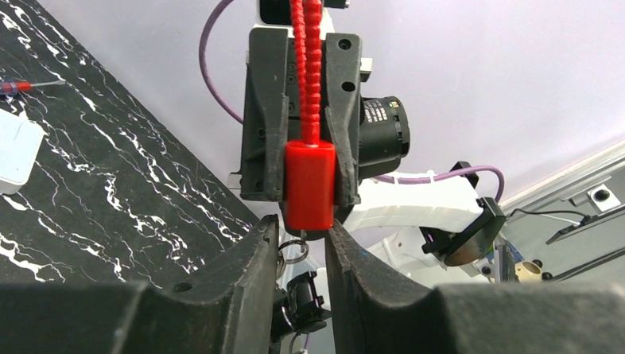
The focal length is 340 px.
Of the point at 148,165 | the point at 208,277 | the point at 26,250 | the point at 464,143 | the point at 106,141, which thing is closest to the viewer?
the point at 208,277

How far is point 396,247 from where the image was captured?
0.54 meters

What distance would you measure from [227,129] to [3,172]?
420 millimetres

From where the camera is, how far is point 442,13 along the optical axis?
61.4 cm

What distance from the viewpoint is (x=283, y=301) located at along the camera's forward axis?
59.8 cm

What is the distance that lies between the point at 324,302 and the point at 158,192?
33.9 cm

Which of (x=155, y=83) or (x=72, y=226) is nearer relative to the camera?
(x=72, y=226)

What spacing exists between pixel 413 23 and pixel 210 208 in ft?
1.70

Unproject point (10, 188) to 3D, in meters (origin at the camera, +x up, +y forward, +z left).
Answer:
(-0.013, 0.385, 0.349)

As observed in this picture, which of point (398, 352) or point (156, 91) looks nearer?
point (398, 352)

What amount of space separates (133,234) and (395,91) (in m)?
0.54

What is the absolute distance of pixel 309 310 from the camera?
1.805ft

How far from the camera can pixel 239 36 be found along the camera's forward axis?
25.97 inches

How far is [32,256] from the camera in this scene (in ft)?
1.23

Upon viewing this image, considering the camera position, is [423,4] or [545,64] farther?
[545,64]

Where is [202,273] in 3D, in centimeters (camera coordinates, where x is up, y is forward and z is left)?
(-2.4, 8.5, 2.8)

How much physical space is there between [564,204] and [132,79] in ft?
3.17

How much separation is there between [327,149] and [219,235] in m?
0.59

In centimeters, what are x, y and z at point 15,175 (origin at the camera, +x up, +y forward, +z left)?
(0.2, 38.8, 34.6)

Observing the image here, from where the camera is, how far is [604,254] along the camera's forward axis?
8.254 feet

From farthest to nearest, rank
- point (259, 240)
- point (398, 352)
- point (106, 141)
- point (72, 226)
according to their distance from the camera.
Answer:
point (106, 141), point (72, 226), point (259, 240), point (398, 352)

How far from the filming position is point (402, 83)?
0.68 meters

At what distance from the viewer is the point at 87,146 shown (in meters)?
0.52
